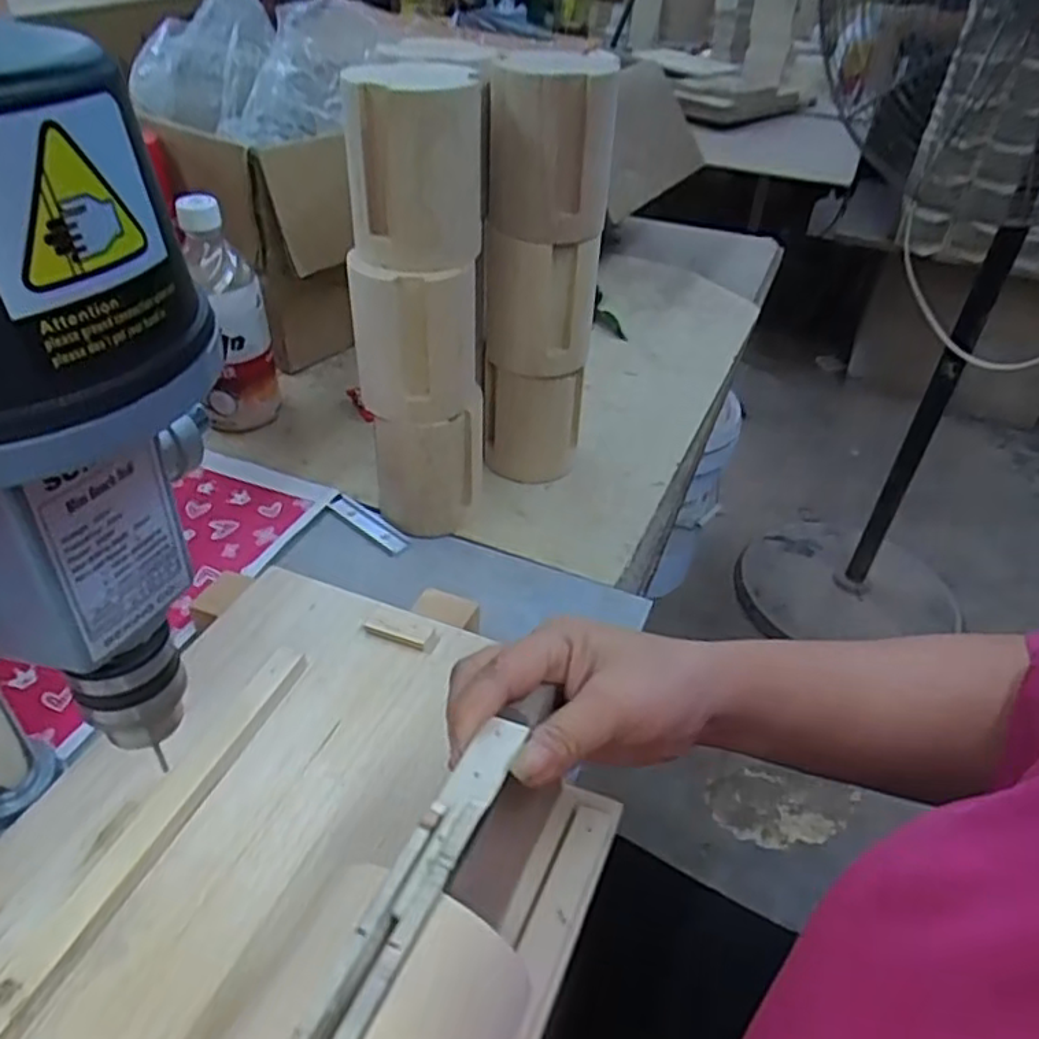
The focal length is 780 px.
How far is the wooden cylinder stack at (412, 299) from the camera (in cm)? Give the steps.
Opposite edges: (412, 62), (412, 534)
Real size ≈ 31.3 cm
Apparent size = 534 − 62 = 472 px
Depth = focal length × real size / apparent size = 780 × 31.3 / 472 = 51.7 cm
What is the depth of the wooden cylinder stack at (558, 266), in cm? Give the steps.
Opposite edges: (556, 51), (539, 484)
Real size ≈ 31.0 cm
Apparent size = √((556 − 539)² + (484 − 51)²) = 433 px
Depth = focal length × real size / apparent size = 780 × 31.0 / 433 = 55.8 cm
